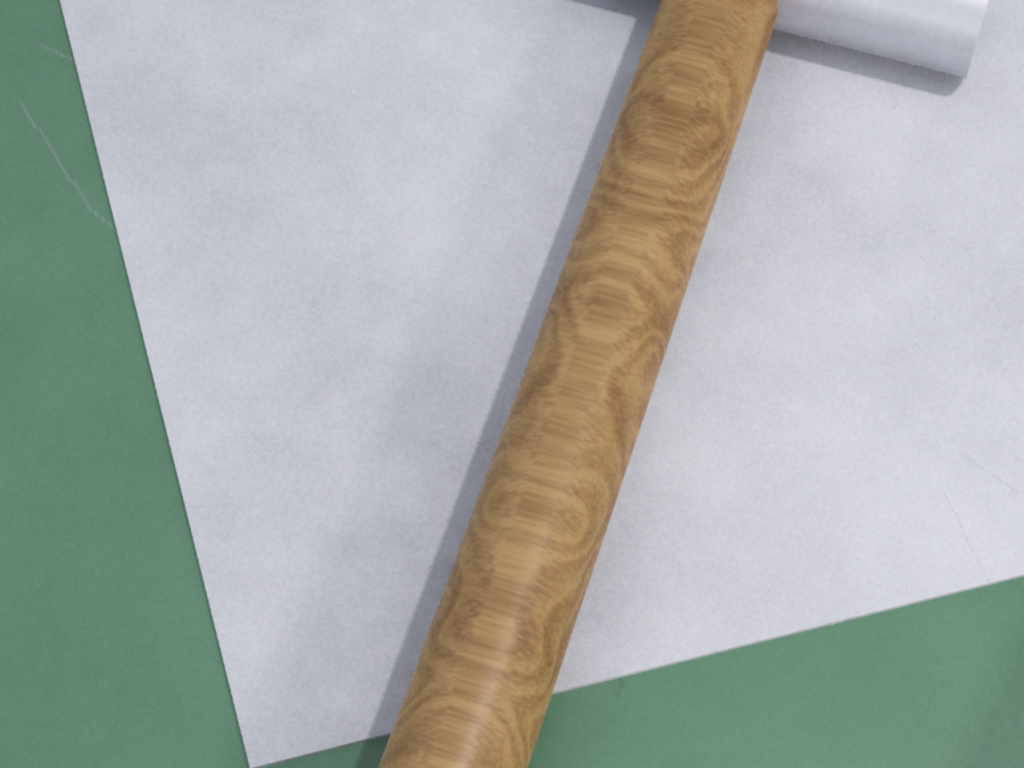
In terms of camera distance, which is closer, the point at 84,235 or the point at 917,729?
the point at 917,729

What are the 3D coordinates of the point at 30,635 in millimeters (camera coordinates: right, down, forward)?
(-90, 47, 454)

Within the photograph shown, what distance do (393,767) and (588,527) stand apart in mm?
60

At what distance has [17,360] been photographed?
1.596 ft

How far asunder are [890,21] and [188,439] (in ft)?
0.569

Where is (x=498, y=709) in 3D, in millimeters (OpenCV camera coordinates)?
(-2, 57, 421)

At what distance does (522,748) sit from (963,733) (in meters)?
0.086

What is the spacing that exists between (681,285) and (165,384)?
0.105 meters

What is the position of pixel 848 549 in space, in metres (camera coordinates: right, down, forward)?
(0.065, 0.032, 0.468)

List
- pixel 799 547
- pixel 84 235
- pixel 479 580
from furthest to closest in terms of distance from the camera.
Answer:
1. pixel 84 235
2. pixel 799 547
3. pixel 479 580

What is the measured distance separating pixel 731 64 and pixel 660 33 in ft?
0.056

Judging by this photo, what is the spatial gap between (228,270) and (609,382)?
0.090 meters

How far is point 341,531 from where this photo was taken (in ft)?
1.531

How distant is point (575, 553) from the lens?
1.449 ft

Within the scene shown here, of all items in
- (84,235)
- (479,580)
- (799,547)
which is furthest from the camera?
(84,235)

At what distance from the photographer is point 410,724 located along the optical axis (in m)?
0.421

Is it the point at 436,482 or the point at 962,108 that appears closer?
the point at 436,482

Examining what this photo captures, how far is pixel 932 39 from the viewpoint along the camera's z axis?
0.516 metres

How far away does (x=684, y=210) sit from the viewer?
48.2cm

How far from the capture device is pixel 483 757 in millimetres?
417

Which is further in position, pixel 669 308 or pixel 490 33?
pixel 490 33

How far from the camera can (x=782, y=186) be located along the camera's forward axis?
515mm

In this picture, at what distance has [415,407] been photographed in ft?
1.583
